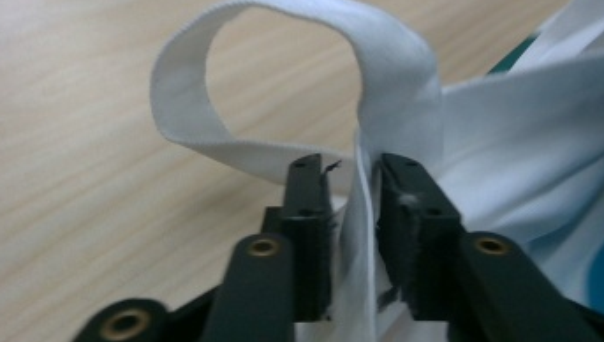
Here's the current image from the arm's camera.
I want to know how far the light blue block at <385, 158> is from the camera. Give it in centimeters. not visible
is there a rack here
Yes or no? no
